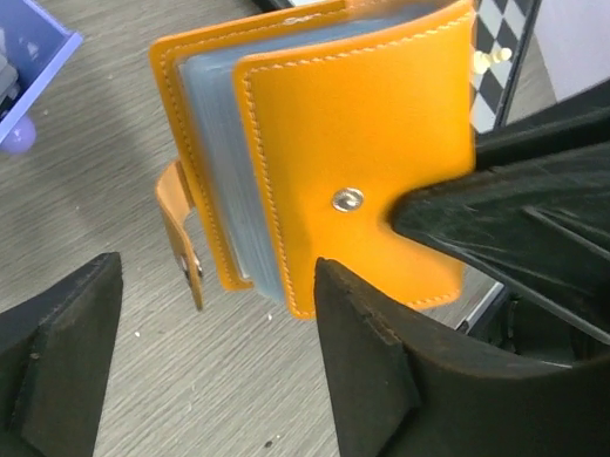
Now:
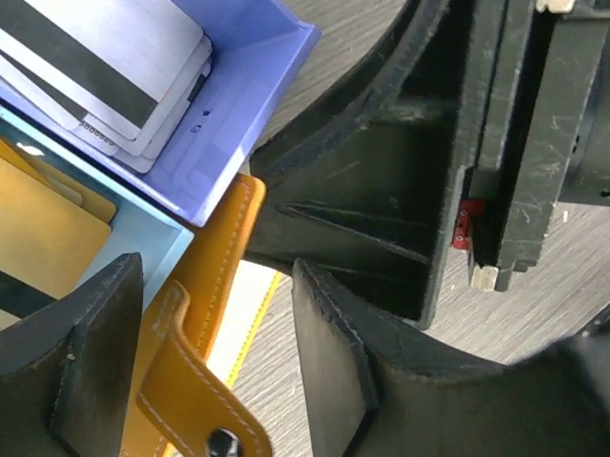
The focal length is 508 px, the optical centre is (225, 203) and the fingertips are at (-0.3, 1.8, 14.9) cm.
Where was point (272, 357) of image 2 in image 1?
[167, 374]
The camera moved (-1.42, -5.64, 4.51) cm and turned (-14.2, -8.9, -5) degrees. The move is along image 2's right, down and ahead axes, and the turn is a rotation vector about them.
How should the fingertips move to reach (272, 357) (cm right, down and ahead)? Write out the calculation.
In image 1: (167, 374)
Lens distortion: small
Without the rotation = (167, 374) rotated by (14.2, 8.9, 5) degrees = (239, 239)
Shift in y = 239 - 357 = -118 px
Pixels from centre = 239 - 203 = 36 px
Depth = (focal length * move down - pixels from centre * move ahead) / shift = (508 * (-5.64) - 36 * 4.51) / (-118) = (-2865.12 - 162.36) / (-118) = -3027.48 / (-118) = 25.7 cm
Right of the camera = (x - centre x) * depth / focal length = (272 - 225) * 25.7 / 508 = 2.4 cm
Down from the camera = (y - centre y) * depth / focal length = (357 - 203) * 25.7 / 508 = 7.8 cm
Offset = (right, down, depth) - fingertips = (2.4, 7.8, 25.7) - (-0.3, 1.8, 14.9) = (2.7, 6.0, 10.8) cm
Between the fingers? no
